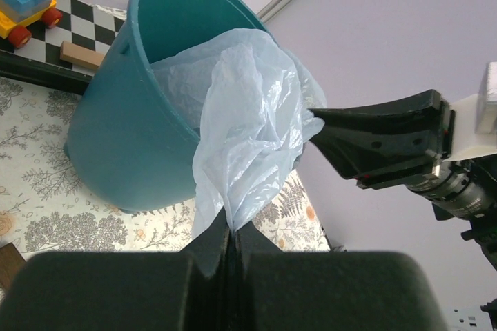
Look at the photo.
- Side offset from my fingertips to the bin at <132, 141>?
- left 4.0in
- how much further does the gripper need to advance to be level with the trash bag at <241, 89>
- roughly 2.0in
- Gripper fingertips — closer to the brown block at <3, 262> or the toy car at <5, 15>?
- the brown block
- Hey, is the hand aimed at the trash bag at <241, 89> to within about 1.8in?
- yep
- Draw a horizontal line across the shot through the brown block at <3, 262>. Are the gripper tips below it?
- nope
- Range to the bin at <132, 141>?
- roughly 11.5in
